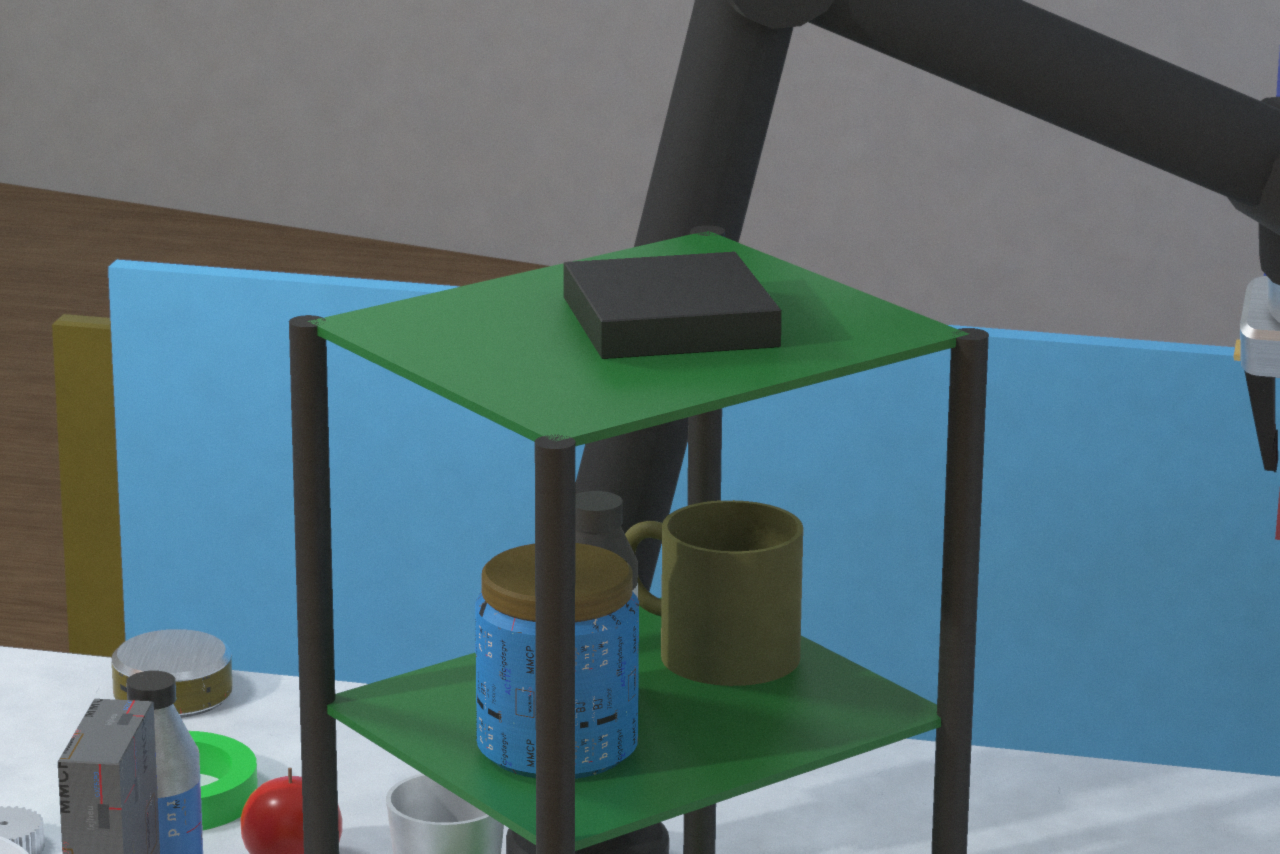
Taking depth into account, the can at [182, 659] and the box at [671, 305] are 77 centimetres apart.
The camera's distance to the jar at [594, 661] comes out to 196 centimetres.
In the depth comparison of the can at [182, 659] and the mug at [727, 591], the closer one is the mug.
Of the box at [671, 305] and the spot at [105, 640], the more distant from the viewpoint is the spot at [105, 640].
The straight-line distance between the jar at [594, 661] and the mug at [727, 591] is 14 centimetres.
Between the spot at [707, 825] and the spot at [1220, 282], the one lying at greater depth is the spot at [1220, 282].
Between the spot at [496, 270] and the spot at [986, 353], the object deeper in the scene is the spot at [496, 270].
